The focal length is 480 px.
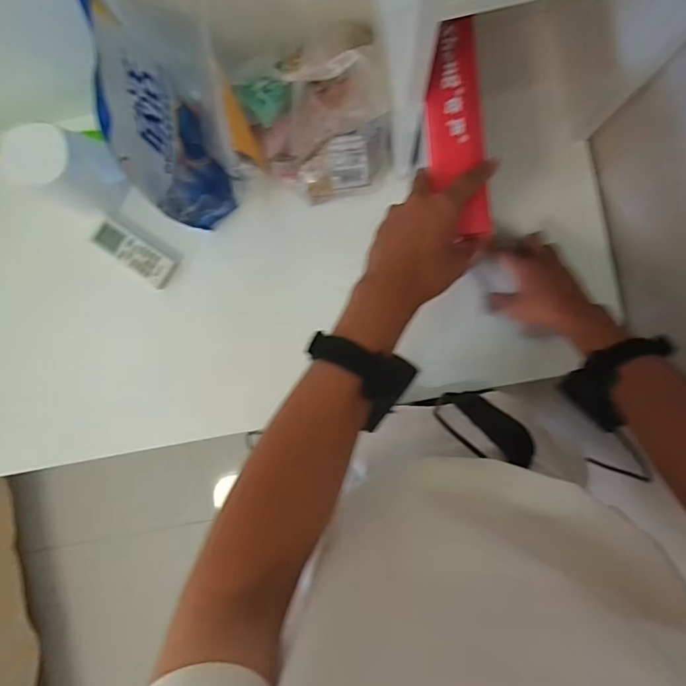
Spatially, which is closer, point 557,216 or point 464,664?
point 464,664

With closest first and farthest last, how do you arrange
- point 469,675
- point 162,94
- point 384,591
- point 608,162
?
point 469,675 → point 384,591 → point 162,94 → point 608,162

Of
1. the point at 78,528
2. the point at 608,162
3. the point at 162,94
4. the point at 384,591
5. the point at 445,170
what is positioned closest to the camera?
the point at 384,591

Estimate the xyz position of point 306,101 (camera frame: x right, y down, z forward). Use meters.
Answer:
(-0.040, -0.266, 0.531)

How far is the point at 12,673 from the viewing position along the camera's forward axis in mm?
1268

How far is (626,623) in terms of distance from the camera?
24.8cm

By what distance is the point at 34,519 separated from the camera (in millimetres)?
1351

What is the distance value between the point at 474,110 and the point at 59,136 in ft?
1.533

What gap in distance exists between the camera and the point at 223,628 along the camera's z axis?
28.4 cm

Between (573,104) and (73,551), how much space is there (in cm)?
160.5

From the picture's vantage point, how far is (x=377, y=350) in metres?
0.358

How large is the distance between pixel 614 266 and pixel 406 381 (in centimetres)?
38.9

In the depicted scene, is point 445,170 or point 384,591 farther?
point 445,170

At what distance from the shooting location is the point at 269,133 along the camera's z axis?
587mm

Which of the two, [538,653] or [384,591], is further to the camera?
[384,591]

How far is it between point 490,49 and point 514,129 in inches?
4.58

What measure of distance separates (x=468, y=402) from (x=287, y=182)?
35.8 centimetres

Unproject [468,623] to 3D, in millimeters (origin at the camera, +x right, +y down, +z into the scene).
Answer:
(67, 150, 257)

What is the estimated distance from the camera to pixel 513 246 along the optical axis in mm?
600

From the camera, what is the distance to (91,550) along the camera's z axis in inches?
55.31

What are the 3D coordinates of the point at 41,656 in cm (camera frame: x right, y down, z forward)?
(-84.1, 87.4, 134.3)

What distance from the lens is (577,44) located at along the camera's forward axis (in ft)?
2.066

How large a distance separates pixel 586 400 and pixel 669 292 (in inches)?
7.35
